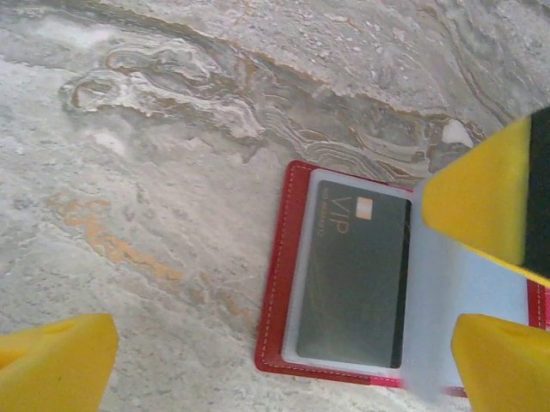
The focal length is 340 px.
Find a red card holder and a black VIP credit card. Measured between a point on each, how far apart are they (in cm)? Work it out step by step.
Red card holder: pixel (268, 358), depth ≈ 15.7 cm
Black VIP credit card: pixel (352, 317), depth ≈ 16.2 cm
Offset in the image plane ≈ 4.4 cm
Depth offset = 16.2 - 15.7 = 0.5 cm
Total distance = √(offset in the image plane² + depth offset²) = √(4.4² + 0.5²) = 4.4 cm
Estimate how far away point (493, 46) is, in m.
0.235
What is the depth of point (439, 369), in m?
0.153
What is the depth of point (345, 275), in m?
0.167
